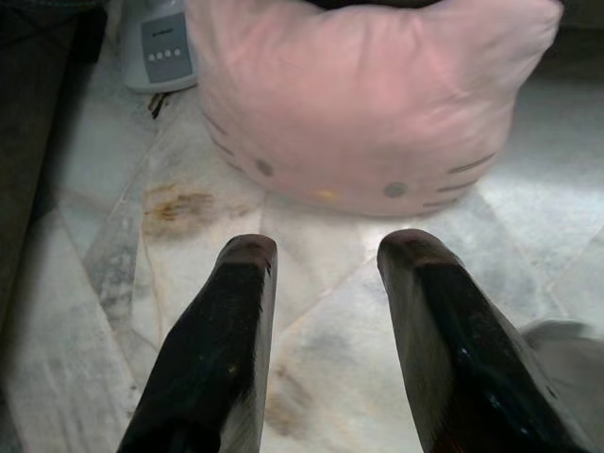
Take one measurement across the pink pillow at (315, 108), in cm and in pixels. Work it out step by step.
Physical size ~ 38.6 cm
Opposite edges: (203, 108), (512, 108)
Size in the image = 512 - 203 = 309 px
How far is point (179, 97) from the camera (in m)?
0.805
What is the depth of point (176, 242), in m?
0.751
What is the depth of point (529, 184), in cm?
60.6
